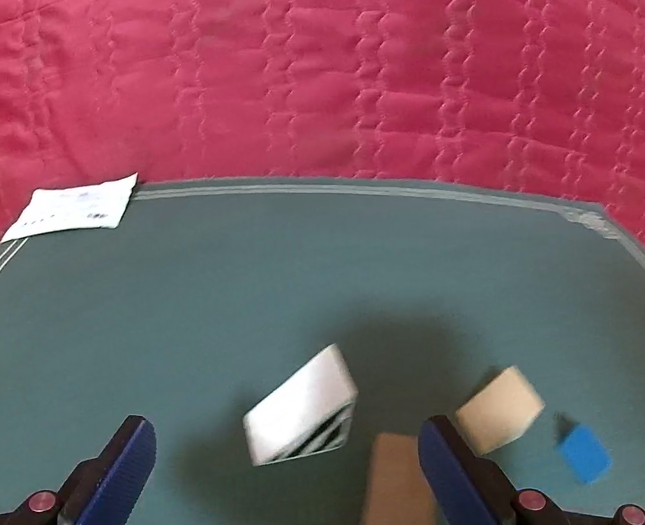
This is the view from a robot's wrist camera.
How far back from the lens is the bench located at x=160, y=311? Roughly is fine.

about 25 centimetres

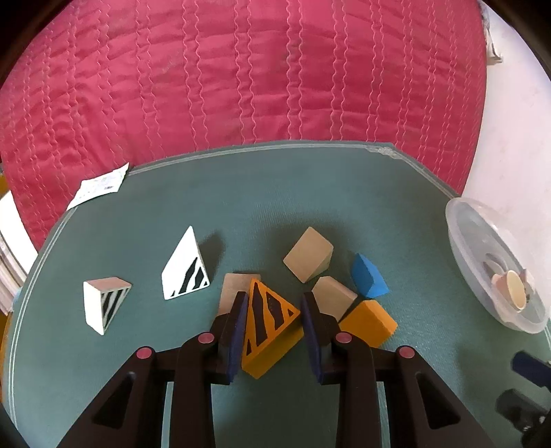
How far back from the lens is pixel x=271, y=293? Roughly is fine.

about 12 centimetres

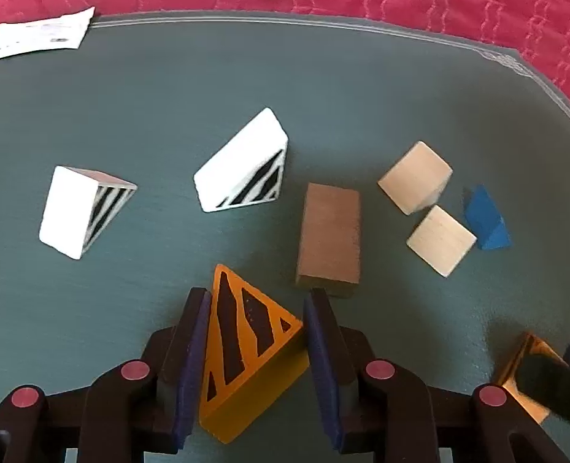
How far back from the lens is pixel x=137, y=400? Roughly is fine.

about 7 centimetres

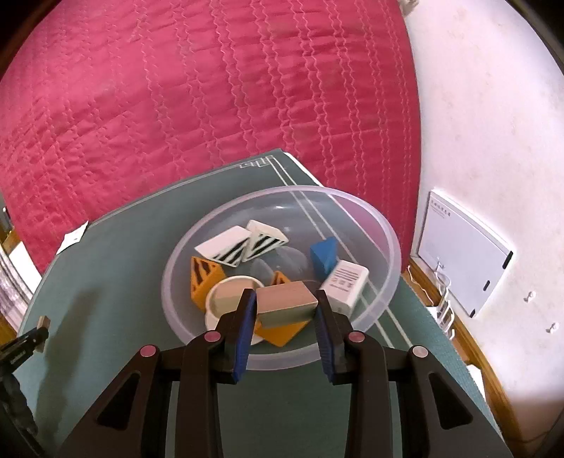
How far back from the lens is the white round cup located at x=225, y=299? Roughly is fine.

about 16 centimetres

